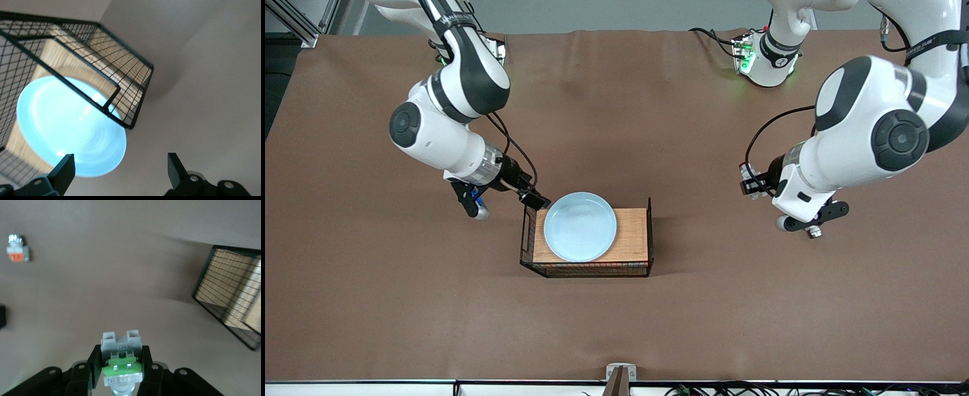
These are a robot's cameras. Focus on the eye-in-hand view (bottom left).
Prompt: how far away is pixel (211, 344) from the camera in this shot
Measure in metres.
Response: 0.558 m

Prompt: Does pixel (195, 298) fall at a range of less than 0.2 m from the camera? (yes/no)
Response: no

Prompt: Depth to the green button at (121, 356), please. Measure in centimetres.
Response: 14.4 cm

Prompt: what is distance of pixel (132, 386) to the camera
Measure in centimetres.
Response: 15.7 cm

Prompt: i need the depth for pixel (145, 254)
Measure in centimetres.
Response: 43.0 cm

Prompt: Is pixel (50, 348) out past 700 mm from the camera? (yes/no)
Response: no

